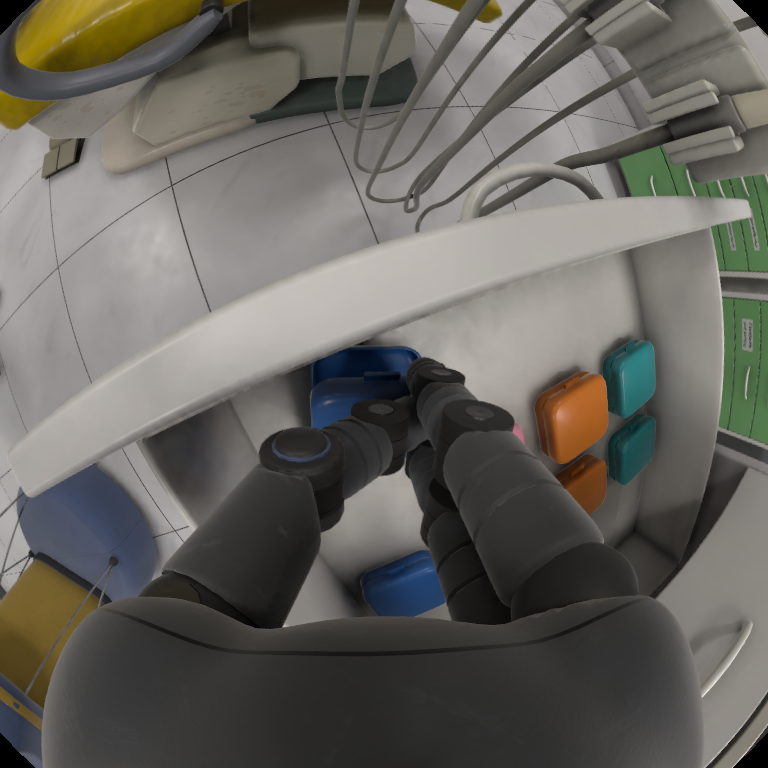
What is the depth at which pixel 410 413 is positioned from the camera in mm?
130

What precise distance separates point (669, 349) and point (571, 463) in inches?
7.15

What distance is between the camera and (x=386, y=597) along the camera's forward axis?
0.240 metres

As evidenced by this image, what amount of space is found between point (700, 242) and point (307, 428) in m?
0.364

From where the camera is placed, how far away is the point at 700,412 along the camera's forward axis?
0.226 m

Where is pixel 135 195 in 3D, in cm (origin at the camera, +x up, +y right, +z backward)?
(50.3, -66.3, -53.7)

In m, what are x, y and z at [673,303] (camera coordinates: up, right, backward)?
(0.087, 0.312, -0.227)

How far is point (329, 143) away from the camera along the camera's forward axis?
629mm

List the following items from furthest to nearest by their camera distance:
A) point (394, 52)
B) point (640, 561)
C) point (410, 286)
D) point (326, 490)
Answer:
point (394, 52)
point (640, 561)
point (326, 490)
point (410, 286)

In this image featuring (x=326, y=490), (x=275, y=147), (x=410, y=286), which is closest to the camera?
(x=410, y=286)

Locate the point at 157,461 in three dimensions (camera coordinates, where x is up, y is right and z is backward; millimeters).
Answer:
(-31, -89, -98)

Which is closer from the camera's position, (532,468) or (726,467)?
(532,468)

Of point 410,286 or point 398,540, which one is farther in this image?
point 398,540

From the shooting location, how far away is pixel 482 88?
65.8 cm

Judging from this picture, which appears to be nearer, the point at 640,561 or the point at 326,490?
the point at 326,490

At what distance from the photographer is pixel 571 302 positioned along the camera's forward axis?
252mm

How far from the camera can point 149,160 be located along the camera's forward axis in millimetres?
508

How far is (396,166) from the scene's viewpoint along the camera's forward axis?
53.4cm

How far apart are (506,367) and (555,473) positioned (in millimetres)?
142

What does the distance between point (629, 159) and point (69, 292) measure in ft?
6.175

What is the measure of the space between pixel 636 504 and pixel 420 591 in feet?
1.277

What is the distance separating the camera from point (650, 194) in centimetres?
67.9

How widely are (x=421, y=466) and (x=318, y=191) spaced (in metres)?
0.755
